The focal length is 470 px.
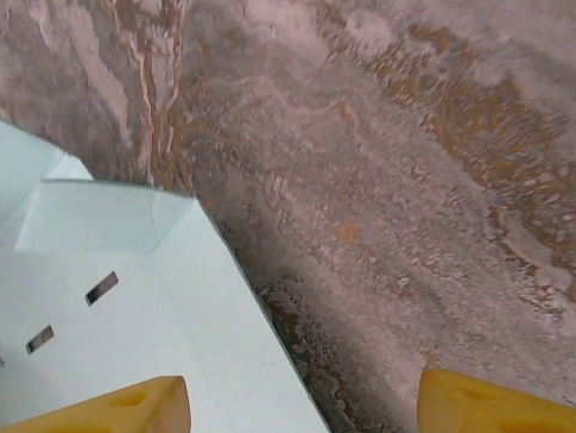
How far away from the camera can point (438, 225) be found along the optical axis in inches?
5.55

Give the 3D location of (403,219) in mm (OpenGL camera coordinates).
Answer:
(36, -1, -145)

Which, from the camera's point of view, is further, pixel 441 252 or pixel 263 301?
pixel 263 301

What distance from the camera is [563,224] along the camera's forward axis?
0.419ft

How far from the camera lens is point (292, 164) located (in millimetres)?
160

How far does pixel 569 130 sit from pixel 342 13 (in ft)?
0.260

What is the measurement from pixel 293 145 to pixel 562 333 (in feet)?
0.328

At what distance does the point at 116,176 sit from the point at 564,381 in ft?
0.565

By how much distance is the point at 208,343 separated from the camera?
0.167 meters

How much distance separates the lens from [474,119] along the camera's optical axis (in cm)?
13.8

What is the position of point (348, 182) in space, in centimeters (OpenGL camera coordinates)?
(2.0, 1.1, -15.2)

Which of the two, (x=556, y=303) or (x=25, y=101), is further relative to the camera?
(x=25, y=101)

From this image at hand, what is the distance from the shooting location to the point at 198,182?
17.5 centimetres

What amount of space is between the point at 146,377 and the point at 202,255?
0.058 meters

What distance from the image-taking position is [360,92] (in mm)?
151

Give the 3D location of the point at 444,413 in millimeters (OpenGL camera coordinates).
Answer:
(27, -33, -77)

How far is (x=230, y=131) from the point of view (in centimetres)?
17.0

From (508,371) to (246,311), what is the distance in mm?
83

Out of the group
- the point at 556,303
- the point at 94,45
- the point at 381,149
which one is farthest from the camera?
the point at 94,45

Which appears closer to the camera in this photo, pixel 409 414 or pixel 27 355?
pixel 409 414

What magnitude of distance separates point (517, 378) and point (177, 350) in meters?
0.116

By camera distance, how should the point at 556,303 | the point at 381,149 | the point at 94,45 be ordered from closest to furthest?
the point at 556,303 → the point at 381,149 → the point at 94,45

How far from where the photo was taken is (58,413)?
0.074 m
